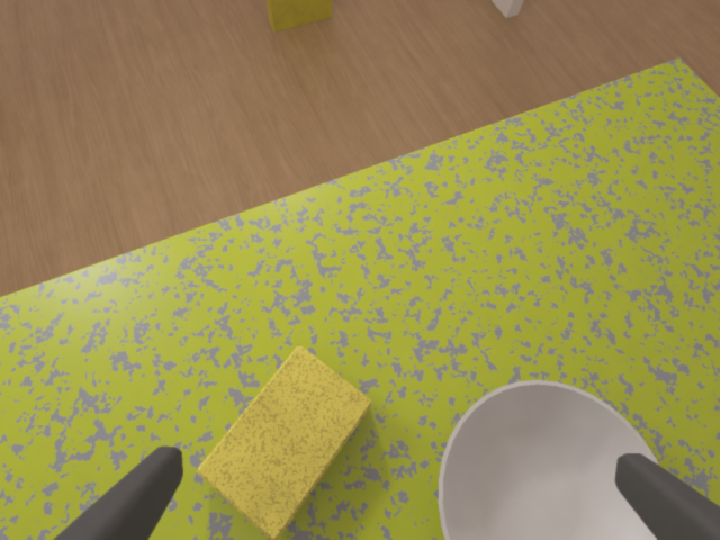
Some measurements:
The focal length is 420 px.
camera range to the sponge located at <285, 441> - 29 cm
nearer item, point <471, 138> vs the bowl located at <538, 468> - the bowl located at <538, 468>
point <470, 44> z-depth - 139 cm
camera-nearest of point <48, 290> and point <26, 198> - point <48, 290>
